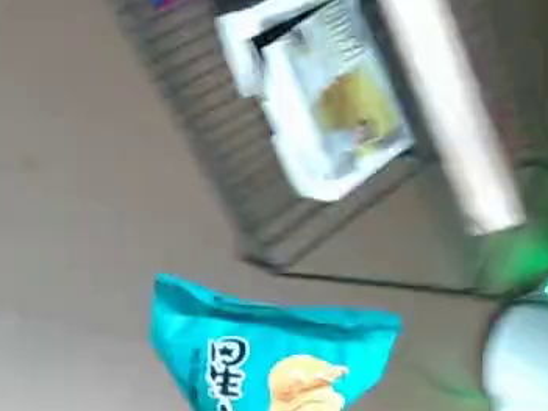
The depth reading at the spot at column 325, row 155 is forty-six centimetres.
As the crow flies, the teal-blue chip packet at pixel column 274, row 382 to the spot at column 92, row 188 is thirty-five centimetres.
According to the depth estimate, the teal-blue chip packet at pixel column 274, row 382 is thirteen centimetres from the camera.
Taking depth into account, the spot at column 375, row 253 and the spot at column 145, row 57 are twenty-seven centimetres apart.
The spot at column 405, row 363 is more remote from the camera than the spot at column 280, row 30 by seventeen centimetres.
